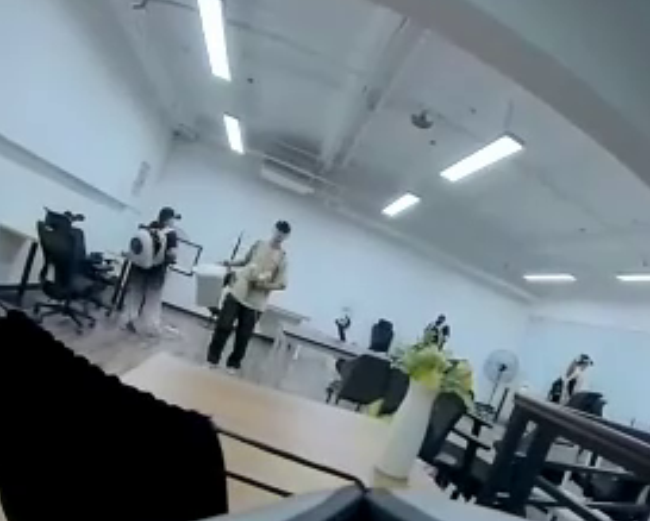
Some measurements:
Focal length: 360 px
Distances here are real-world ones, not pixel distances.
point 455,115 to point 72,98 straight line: 4.07m
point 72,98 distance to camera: 3.33m
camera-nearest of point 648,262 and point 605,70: point 605,70
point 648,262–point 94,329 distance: 7.19m
